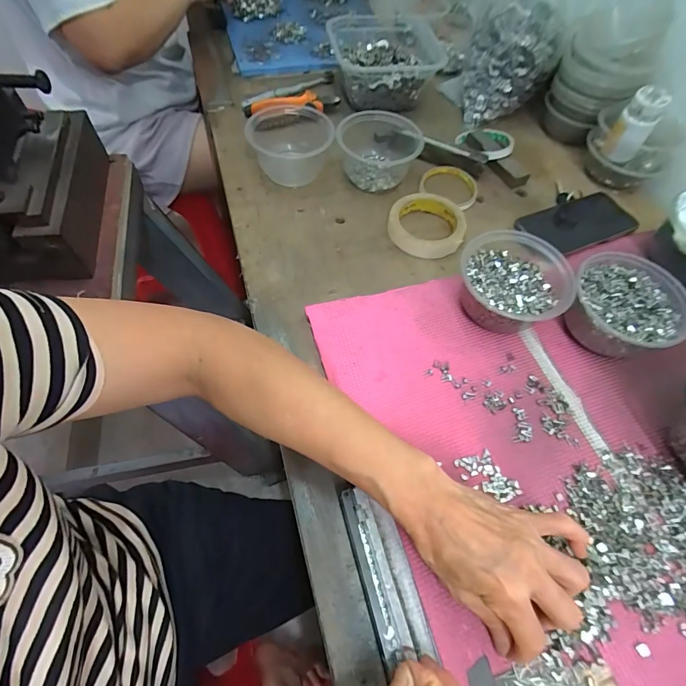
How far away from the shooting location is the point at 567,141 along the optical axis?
62.8 cm

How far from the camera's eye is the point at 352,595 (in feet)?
1.011

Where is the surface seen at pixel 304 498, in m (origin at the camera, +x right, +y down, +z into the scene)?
(-0.034, 0.138, 0.344)

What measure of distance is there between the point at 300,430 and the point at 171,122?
2.622ft

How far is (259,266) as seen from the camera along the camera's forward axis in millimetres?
463

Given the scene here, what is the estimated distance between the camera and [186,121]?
816 millimetres

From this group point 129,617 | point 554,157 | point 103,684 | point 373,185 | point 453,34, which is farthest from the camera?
point 453,34

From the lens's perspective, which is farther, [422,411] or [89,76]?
[89,76]

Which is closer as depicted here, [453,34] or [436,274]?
[436,274]

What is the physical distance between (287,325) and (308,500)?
19.0cm

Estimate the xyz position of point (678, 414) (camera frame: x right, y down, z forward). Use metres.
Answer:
(0.339, 0.072, 0.392)

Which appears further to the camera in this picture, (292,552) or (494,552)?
(292,552)

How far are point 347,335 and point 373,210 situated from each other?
8.20 inches

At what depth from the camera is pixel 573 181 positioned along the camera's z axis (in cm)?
58.8

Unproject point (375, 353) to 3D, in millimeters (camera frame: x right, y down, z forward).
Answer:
(34, 11, 408)

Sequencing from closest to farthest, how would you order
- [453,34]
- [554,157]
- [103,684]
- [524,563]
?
[524,563] → [103,684] → [554,157] → [453,34]

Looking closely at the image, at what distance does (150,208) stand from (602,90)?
29.29 inches

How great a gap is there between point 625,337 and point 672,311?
78 millimetres

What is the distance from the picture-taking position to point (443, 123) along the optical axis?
0.705 metres

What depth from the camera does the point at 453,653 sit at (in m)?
0.287

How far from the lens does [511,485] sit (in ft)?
1.139

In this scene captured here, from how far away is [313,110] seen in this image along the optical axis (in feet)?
1.886

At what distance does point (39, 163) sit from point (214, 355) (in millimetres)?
385
